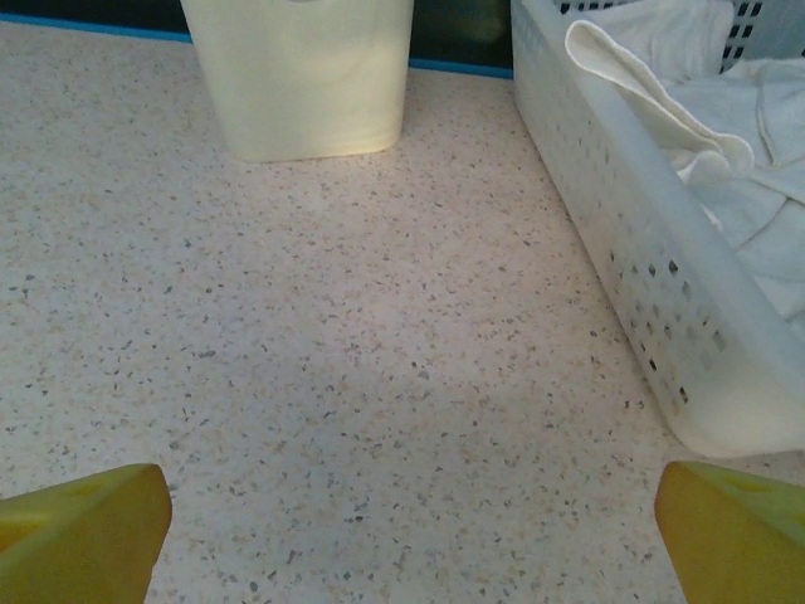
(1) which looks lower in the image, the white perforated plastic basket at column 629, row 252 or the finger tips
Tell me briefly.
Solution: In the image, the finger tips appear lower than the white perforated plastic basket at column 629, row 252.
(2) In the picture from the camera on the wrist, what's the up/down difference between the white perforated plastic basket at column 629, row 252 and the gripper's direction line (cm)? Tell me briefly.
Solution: Nudge it 0.1 centimetres up.
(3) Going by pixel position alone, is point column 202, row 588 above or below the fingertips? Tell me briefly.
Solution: In the photo, point column 202, row 588 is below the fingertips.
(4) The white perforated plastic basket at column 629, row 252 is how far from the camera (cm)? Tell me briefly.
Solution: I'd estimate 20.8 centimetres.
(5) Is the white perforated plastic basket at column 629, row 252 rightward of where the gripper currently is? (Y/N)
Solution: Y
